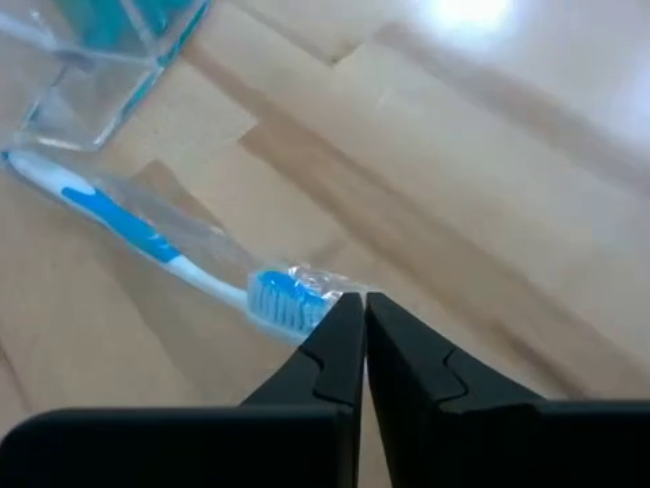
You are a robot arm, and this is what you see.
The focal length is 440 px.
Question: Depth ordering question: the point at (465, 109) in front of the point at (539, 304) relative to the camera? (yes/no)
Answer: No

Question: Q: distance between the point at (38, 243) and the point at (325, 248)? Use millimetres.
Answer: 119

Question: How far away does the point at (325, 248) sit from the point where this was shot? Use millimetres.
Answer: 162

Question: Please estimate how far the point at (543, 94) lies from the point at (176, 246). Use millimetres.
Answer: 162

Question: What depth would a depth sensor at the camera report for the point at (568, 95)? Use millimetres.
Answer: 179

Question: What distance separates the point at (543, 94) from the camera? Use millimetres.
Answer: 181

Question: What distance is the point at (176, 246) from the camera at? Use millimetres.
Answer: 171

